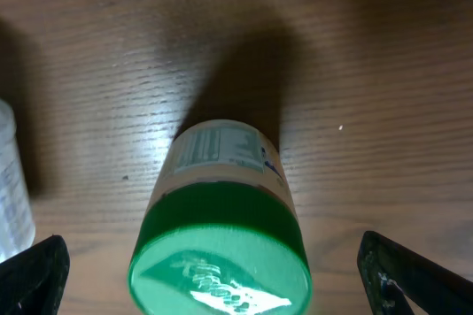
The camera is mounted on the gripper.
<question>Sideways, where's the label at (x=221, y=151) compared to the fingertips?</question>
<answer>0.6 centimeters to the right.</answer>
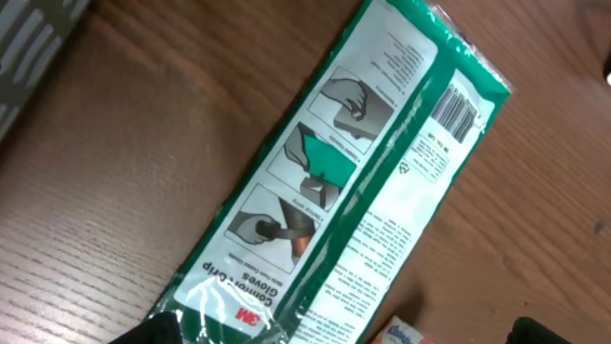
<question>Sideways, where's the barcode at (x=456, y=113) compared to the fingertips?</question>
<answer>8.4 centimeters to the right.</answer>
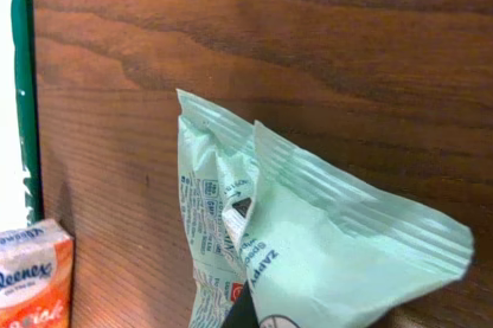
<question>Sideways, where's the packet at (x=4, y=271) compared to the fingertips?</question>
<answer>13.3 centimeters to the left.</answer>
